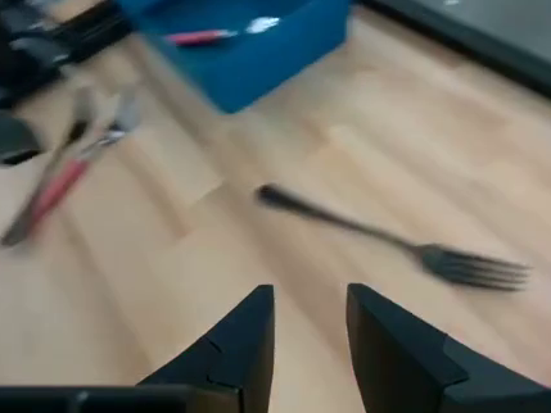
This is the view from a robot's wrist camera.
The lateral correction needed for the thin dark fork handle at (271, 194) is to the left.
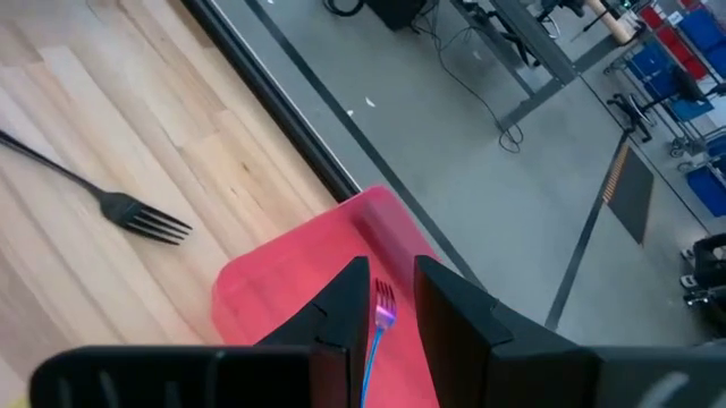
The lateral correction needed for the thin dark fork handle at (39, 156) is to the left.
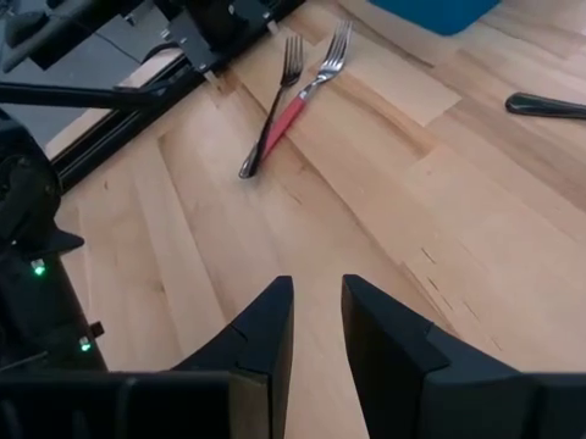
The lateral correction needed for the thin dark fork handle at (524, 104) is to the right.
